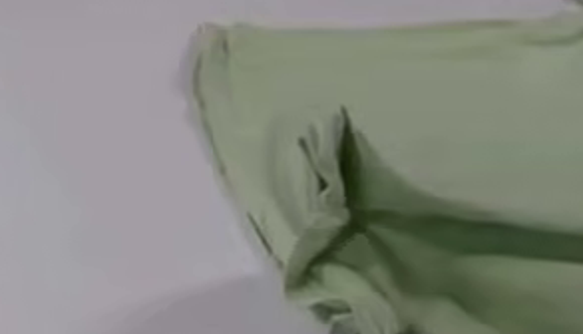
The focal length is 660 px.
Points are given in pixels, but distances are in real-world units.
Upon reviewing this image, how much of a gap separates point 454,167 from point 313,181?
0.249ft

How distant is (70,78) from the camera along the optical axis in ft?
1.33

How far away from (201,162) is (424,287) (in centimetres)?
13.2

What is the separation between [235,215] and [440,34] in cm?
22.1

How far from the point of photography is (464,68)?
41.3 cm

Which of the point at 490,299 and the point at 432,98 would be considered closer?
the point at 490,299

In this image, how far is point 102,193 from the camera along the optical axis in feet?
1.04

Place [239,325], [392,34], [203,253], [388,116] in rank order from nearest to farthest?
[239,325]
[203,253]
[388,116]
[392,34]

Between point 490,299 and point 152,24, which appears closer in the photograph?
point 490,299

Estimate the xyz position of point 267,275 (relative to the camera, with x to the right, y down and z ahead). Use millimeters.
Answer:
(-9, 45, 272)

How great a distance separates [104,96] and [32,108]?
3.9cm

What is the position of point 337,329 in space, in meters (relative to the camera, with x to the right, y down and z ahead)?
(0.018, 0.064, 0.256)

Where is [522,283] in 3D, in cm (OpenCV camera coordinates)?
(9.6, 4.8, 26.5)

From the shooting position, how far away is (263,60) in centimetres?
41.4

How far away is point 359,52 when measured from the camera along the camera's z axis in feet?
1.39

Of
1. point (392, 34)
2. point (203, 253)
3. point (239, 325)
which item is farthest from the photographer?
point (392, 34)

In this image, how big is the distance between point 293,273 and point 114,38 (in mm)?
260

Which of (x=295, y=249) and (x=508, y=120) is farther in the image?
(x=508, y=120)

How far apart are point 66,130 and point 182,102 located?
0.212ft

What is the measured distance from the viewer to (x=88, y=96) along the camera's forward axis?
0.39 metres

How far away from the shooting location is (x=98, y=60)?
0.42 m

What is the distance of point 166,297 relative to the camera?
0.26 metres

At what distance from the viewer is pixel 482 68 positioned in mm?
414
